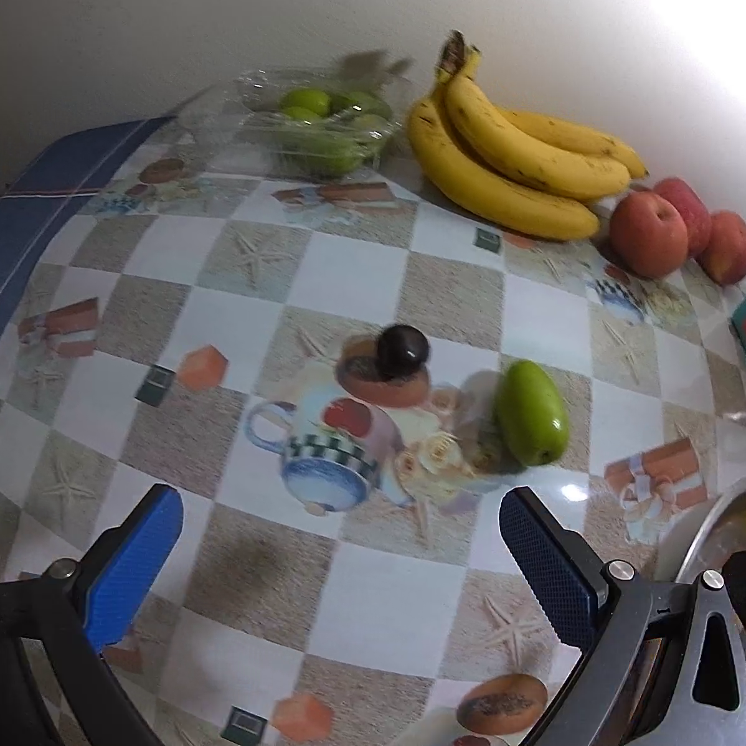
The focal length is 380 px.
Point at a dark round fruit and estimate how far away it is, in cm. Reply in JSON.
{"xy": [401, 345], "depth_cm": 19.5}
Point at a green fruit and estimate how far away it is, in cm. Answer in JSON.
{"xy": [530, 410], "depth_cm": 16.7}
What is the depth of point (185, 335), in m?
0.226
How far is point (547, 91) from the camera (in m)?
0.247
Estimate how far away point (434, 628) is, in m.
0.154
